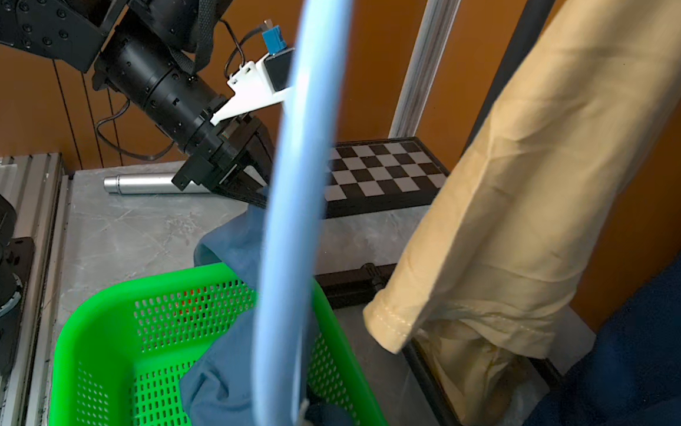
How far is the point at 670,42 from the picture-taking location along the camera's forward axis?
150 mm

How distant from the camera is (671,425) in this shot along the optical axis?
28.4cm

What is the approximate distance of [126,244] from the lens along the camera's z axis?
1.800ft

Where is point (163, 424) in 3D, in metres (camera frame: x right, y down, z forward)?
(-0.185, 0.204, 0.385)

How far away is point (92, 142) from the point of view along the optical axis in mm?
677

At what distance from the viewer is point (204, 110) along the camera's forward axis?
0.321 m

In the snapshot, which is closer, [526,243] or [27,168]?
[526,243]

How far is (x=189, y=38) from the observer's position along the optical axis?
0.996 feet

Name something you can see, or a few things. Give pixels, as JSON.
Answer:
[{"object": "pale blue hanger", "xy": [299, 166]}]

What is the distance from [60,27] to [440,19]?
698 mm

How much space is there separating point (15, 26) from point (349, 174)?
531mm

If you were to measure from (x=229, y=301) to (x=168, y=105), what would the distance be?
0.222m

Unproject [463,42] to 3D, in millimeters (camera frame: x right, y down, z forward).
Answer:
(223, -298, 789)

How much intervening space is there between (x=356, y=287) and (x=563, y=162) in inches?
15.46

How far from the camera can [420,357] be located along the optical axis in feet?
1.592

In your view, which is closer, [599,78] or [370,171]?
[599,78]

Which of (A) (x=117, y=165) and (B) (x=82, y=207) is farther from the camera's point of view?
(A) (x=117, y=165)

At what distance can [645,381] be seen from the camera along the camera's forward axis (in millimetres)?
393
